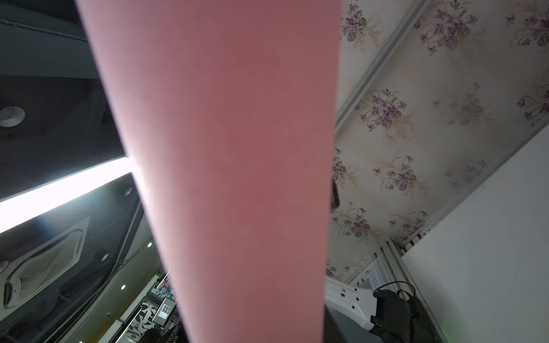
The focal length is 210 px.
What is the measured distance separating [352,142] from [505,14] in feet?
1.44

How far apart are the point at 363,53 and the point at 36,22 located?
236.3 centimetres

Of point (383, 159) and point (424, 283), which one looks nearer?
point (424, 283)

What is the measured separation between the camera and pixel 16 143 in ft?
6.62

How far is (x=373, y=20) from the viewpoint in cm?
58.0

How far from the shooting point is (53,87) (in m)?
2.13

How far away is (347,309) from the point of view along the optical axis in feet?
1.46

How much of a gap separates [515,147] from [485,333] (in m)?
0.47

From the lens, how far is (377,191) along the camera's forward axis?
0.72m

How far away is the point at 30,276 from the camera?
7.103 feet

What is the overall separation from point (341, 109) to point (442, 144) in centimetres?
30.7

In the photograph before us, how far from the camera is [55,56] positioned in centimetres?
162.2

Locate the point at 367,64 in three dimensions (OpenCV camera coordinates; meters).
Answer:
(0.262, -0.282, 0.614)

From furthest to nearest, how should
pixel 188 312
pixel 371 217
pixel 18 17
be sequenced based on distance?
pixel 18 17, pixel 371 217, pixel 188 312

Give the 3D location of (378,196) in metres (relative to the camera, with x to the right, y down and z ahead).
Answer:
(0.342, 0.076, 0.725)

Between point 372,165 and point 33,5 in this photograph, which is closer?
point 372,165

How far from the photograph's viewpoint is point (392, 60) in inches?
23.73

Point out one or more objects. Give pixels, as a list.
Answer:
- paper (221, 145)
